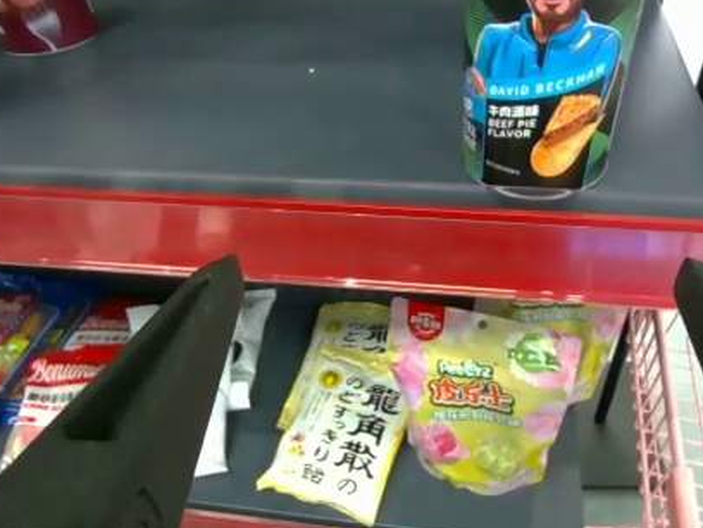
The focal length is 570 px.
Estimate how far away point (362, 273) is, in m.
0.257
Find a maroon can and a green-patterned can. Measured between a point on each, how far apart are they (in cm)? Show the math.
Maroon can: pixel (42, 18), depth ≈ 37.0 cm
Green-patterned can: pixel (550, 30), depth ≈ 19.0 cm
Offset across the image ≈ 30.5 cm
Depth offset = 37.0 - 19.0 = 18.0 cm
Total distance = √(offset across the image² + depth offset²) = √(30.5² + 18.0²) = 35.4 cm
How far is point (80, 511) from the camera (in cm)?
6.8
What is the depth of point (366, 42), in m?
0.373
